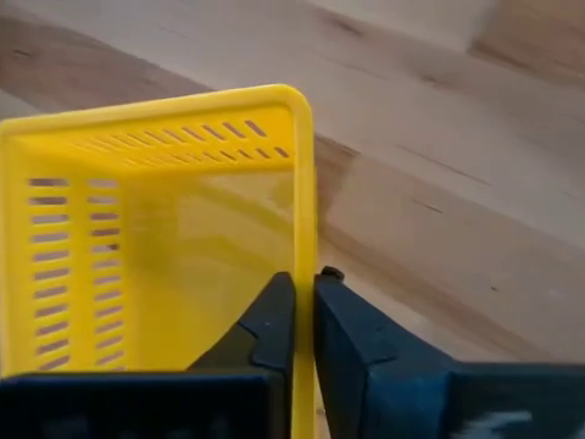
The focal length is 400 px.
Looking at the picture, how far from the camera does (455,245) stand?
14.6 centimetres

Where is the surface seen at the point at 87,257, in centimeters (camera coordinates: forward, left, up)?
(15.8, 8.5, -1.6)

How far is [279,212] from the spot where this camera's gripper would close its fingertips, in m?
0.055

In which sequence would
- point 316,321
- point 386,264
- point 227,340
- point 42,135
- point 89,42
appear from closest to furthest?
point 227,340 → point 316,321 → point 42,135 → point 386,264 → point 89,42

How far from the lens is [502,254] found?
0.141 meters

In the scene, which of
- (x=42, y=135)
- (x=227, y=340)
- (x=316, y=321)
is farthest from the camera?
(x=42, y=135)

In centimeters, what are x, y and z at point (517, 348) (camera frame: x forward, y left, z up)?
(14.1, -7.7, -4.5)

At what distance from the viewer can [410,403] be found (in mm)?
49

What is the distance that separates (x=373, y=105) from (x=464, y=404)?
0.425 feet

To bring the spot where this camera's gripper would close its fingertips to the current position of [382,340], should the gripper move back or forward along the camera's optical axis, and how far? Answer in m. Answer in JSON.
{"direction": "back", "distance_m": 0.041}

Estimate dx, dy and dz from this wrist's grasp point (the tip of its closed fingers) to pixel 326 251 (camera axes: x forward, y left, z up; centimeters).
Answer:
(5.0, -1.0, 0.6)

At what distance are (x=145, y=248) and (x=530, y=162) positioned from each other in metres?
0.153

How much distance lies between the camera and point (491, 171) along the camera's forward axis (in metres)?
0.141

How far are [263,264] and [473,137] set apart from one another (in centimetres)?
9.1

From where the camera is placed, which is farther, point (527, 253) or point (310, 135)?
point (527, 253)

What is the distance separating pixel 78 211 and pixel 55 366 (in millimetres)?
60

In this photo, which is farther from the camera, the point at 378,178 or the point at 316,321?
the point at 378,178

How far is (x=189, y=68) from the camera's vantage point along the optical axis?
0.573 ft

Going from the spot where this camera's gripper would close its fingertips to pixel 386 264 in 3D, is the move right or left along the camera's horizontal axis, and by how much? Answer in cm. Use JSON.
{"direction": "right", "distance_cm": 3.3}

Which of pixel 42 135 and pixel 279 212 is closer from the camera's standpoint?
pixel 42 135

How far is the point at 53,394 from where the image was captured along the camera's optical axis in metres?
0.033

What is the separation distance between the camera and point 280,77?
0.162m

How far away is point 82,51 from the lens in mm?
192

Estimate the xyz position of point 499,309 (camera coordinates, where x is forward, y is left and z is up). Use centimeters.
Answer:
(14.3, -7.2, -3.1)

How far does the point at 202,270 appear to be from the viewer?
0.168 metres

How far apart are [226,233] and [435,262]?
83mm

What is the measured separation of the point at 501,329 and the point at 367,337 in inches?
3.77
